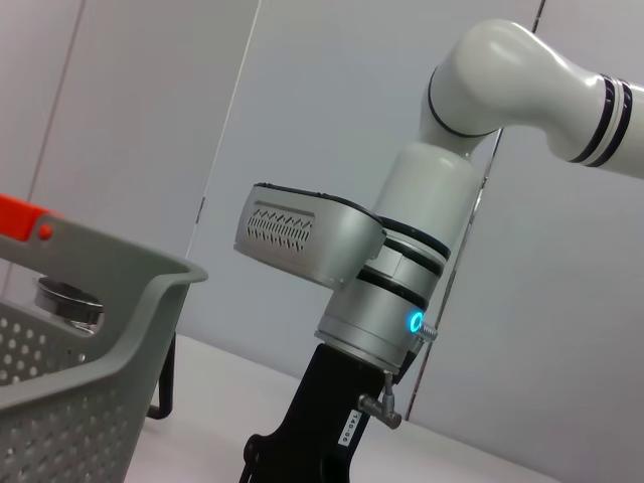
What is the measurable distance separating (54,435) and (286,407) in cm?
50.9

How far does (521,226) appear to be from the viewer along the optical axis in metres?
0.81

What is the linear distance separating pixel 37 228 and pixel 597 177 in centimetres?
68.0

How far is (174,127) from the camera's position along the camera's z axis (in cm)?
88.4

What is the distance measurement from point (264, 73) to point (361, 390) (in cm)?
61.6

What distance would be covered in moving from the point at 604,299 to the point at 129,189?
66.4 cm

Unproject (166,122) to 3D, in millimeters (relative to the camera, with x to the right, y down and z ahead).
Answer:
(-213, -176, 879)

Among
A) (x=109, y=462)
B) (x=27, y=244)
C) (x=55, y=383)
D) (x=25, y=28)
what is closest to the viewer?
(x=55, y=383)

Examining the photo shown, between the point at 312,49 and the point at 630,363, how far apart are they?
23.49 inches

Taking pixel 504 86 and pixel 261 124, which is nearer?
pixel 504 86

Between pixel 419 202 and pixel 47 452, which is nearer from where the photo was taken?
pixel 47 452

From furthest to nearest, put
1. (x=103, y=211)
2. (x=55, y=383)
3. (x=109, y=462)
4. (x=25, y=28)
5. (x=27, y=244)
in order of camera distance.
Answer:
(x=103, y=211) > (x=25, y=28) > (x=27, y=244) > (x=109, y=462) > (x=55, y=383)

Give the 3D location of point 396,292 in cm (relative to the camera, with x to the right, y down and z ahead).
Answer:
(5.3, 3.0, 39.7)

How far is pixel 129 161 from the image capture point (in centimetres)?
87.9

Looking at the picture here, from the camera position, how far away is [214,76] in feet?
2.92

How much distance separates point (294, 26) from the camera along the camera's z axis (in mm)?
887

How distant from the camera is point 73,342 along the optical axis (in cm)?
36.9

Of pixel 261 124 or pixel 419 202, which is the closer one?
pixel 419 202

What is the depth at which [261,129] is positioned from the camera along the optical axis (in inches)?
35.18

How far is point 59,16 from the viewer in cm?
77.7

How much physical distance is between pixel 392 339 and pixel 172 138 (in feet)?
1.95

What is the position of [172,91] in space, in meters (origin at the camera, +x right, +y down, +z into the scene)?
(-0.202, -0.219, 0.871)

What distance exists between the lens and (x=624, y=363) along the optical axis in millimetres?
784
